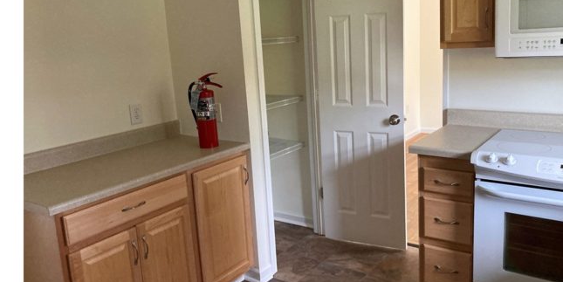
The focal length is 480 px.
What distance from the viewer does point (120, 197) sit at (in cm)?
211

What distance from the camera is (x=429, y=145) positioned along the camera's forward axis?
7.64 feet

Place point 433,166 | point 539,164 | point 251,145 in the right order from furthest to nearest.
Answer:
point 251,145
point 433,166
point 539,164

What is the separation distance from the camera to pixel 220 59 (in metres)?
2.72

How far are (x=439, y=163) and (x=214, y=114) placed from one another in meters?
1.20

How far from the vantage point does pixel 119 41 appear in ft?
8.79

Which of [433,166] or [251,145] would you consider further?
[251,145]

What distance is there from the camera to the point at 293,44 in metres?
3.40

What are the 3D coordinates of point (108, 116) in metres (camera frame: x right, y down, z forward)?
(-0.93, -0.13, 2.67)

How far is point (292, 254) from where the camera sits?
3278 mm

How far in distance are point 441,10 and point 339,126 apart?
1.07 m

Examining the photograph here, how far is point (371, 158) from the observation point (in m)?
3.14

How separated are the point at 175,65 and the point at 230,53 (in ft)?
1.44

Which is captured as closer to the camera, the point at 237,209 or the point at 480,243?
the point at 480,243

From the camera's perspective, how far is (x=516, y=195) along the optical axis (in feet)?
6.58

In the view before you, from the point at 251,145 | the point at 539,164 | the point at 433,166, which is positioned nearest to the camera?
the point at 539,164

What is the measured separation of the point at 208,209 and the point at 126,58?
0.96m

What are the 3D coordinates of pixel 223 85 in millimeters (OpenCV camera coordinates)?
(-323, -311, 2753)

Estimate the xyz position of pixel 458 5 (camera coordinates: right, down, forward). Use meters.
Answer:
(0.89, -0.68, 2.36)

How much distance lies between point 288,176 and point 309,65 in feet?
2.91

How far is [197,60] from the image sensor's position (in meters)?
2.82

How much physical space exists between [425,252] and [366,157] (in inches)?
33.7

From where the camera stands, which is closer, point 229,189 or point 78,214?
point 78,214
